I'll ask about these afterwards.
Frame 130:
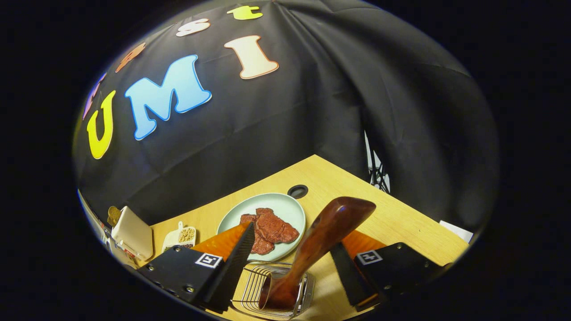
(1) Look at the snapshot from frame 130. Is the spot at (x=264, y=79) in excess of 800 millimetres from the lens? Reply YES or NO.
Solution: NO
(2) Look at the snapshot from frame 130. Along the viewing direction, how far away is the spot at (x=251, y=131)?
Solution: Approx. 505 millimetres
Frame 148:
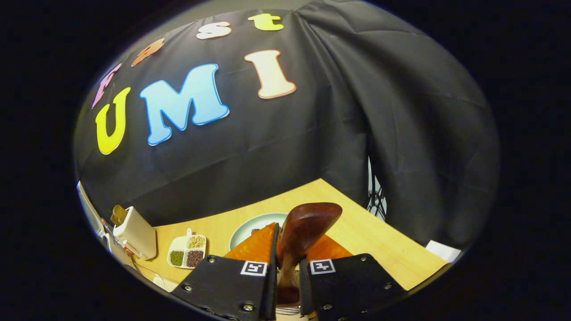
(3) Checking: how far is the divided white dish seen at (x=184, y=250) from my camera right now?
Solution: Approx. 255 millimetres
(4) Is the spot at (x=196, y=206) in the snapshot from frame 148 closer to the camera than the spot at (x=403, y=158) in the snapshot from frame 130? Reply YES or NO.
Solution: NO
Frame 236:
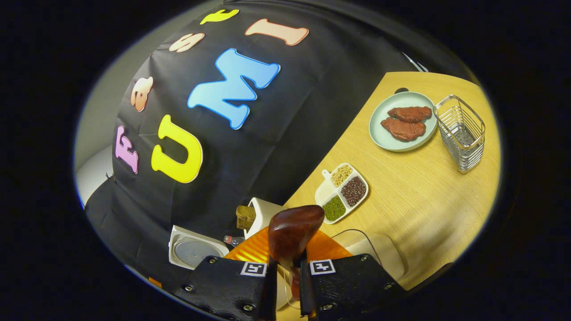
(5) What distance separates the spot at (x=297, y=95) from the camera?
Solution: Approx. 510 millimetres
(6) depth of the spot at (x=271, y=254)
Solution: Approx. 80 millimetres
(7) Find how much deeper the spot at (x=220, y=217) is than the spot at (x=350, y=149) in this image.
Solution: Approx. 240 millimetres
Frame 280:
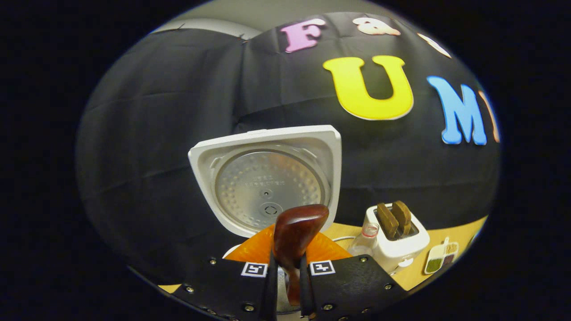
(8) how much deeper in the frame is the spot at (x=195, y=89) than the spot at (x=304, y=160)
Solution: Approx. 422 millimetres
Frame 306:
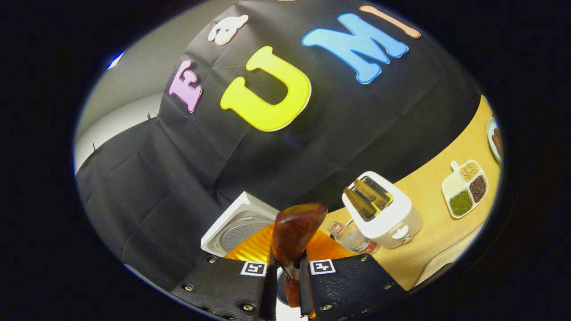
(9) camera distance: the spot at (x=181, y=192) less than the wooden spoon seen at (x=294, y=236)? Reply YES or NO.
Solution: NO
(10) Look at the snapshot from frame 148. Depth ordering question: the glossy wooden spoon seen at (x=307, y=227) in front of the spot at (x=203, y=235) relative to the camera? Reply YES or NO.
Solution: YES
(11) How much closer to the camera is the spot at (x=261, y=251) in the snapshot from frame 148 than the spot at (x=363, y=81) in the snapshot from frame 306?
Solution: 256 millimetres
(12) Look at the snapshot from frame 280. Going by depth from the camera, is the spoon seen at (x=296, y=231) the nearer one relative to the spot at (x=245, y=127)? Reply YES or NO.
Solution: YES
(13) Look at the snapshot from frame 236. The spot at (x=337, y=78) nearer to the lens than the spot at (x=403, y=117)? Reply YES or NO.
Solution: NO
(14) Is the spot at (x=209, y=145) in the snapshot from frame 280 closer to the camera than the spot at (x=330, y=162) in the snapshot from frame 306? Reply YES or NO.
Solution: YES
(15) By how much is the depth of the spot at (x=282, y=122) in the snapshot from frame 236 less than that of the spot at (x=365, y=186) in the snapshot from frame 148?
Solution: 95 millimetres
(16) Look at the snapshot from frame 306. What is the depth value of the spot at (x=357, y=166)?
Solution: Approx. 496 millimetres
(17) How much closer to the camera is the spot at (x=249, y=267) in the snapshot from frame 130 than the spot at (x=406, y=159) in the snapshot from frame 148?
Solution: 245 millimetres
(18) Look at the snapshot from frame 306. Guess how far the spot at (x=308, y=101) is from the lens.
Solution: Approx. 431 millimetres
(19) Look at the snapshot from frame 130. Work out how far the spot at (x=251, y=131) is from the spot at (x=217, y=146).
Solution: Approx. 138 millimetres
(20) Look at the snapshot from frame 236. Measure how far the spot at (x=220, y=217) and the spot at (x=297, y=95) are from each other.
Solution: Approx. 781 millimetres
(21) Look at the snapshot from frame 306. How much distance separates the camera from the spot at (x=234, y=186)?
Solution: Approx. 705 millimetres
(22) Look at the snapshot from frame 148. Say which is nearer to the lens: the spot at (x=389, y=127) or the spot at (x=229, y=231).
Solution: The spot at (x=229, y=231)
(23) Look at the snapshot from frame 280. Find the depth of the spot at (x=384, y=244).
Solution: Approx. 178 millimetres
